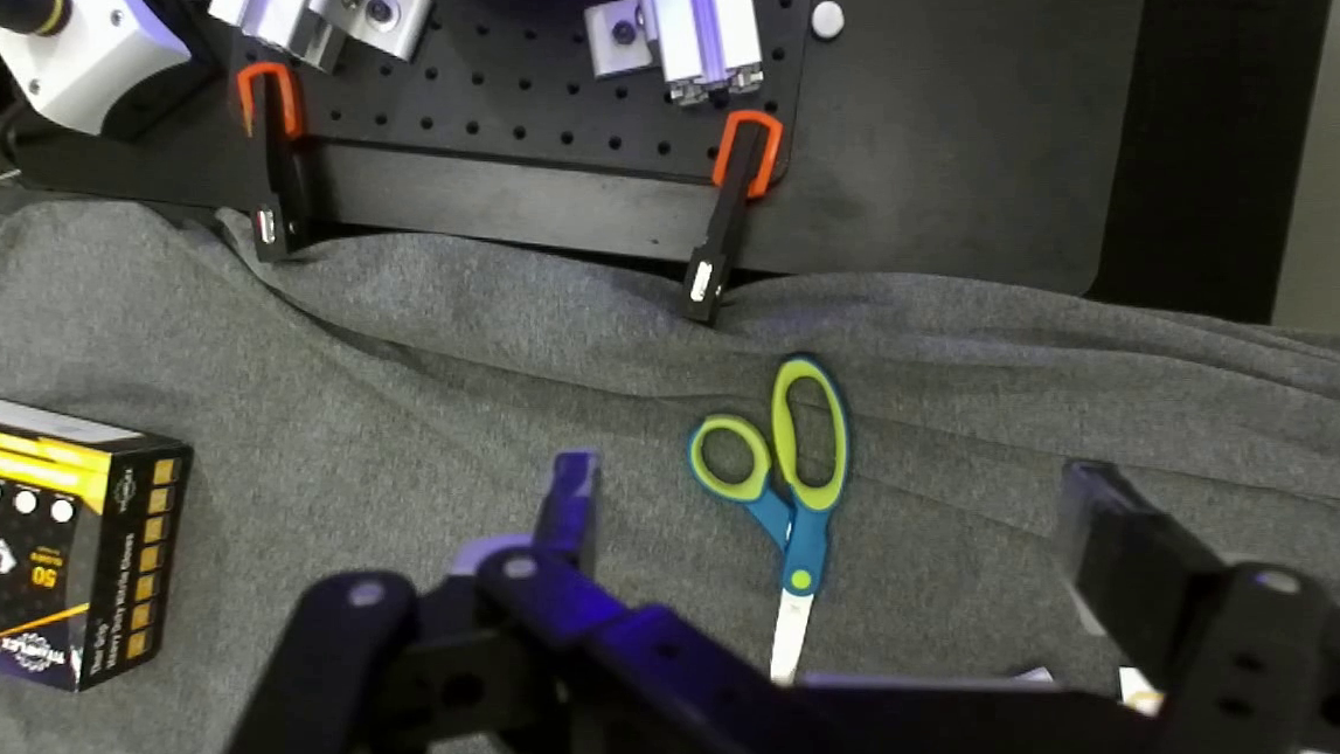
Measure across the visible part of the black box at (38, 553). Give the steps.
True size ≈ 13.9 cm
Edges: (18, 675), (62, 415)
Size in pixels = sqrt((62 - 18)^2 + (675 - 415)^2) = 264 px
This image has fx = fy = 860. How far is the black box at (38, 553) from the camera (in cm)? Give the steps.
Distance from the camera = focal length * true size / size in pixels = 860 * 13.9 / 264 = 45.3 cm
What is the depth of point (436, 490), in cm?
48.4
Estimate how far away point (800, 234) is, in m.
0.445
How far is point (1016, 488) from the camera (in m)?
0.439
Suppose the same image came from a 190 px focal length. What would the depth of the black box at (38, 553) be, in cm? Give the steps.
Distance from the camera = focal length * true size / size in pixels = 190 * 13.9 / 264 = 10.0 cm
